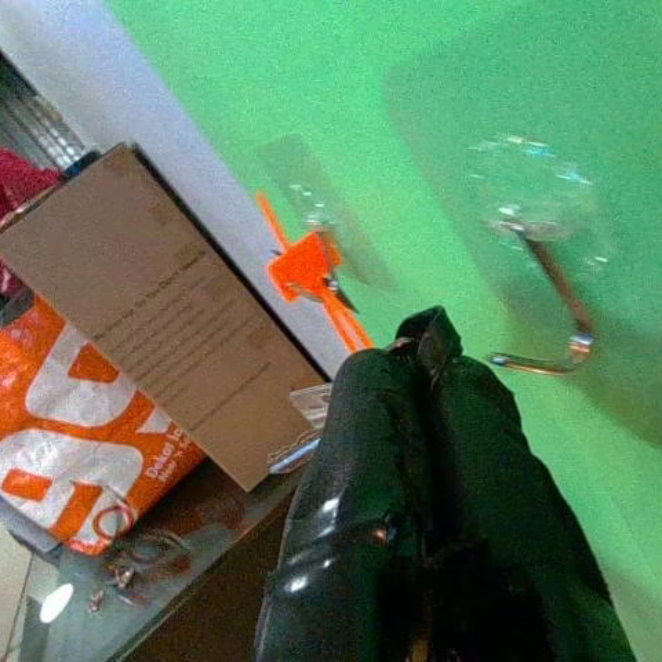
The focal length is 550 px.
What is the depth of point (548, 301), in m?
0.10
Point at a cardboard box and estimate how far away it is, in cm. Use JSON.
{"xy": [105, 244], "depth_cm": 55.3}
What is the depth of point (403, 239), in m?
0.13
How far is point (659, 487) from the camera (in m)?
0.11
